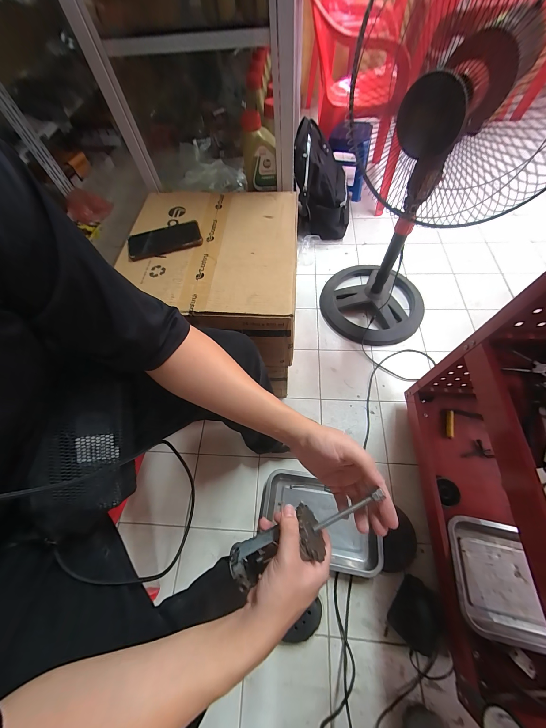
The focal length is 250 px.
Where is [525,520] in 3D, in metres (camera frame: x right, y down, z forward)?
(0.692, 0.429, 0.684)

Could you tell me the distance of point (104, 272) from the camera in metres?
0.237

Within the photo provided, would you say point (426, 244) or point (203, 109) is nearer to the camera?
point (203, 109)

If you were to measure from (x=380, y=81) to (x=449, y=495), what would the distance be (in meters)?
1.790

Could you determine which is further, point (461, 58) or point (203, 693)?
point (461, 58)

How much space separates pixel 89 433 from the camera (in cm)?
29.8

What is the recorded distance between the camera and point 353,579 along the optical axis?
66.0cm

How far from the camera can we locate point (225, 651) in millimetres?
226

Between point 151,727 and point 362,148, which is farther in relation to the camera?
point 362,148

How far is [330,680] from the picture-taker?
565 millimetres

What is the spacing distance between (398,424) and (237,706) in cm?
81.4

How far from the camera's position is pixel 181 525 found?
74.4 centimetres

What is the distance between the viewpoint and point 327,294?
107.5cm

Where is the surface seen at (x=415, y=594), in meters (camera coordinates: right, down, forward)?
(0.354, 0.572, 0.619)

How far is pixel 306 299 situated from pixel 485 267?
84.7 cm

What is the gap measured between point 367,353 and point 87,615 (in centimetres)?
95.3

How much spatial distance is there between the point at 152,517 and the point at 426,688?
0.790 metres

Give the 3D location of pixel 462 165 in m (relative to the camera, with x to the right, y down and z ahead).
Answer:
(0.371, -0.389, 0.489)

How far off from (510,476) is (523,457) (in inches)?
2.63

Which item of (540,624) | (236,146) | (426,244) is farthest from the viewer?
(426,244)

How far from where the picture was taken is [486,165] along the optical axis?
44.0 centimetres

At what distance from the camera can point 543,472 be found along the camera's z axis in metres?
0.418

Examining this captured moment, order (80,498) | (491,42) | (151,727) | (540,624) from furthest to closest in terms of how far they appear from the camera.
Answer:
1. (540,624)
2. (491,42)
3. (80,498)
4. (151,727)
